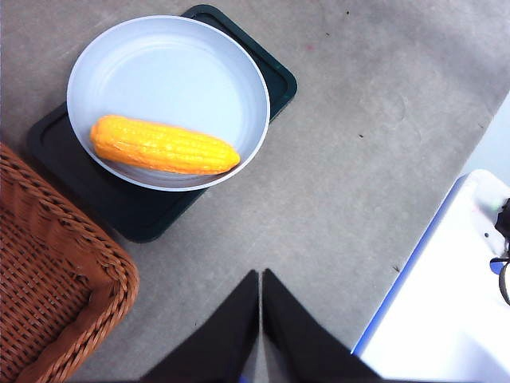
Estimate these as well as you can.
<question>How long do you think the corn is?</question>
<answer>14.0cm</answer>
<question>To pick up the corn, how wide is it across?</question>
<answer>4.6cm</answer>
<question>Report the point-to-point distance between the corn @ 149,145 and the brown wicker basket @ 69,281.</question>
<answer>14.0cm</answer>
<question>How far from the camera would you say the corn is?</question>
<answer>33.6cm</answer>
